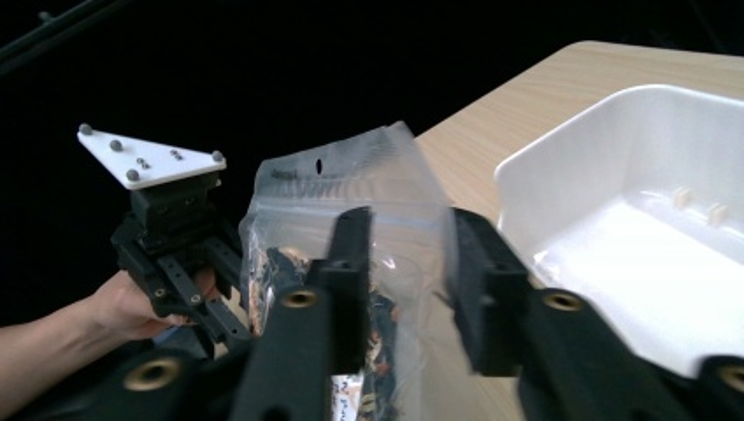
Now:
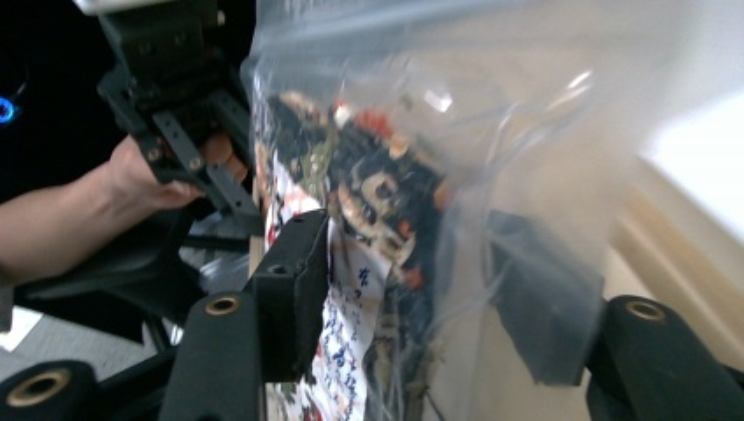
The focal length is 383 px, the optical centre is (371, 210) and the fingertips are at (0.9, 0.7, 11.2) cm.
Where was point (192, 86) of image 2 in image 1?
[191, 235]
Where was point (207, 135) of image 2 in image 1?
[194, 271]
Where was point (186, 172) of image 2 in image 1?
[187, 306]
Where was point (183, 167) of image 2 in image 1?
[184, 302]
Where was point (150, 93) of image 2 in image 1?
[158, 242]
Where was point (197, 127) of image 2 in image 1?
[189, 265]
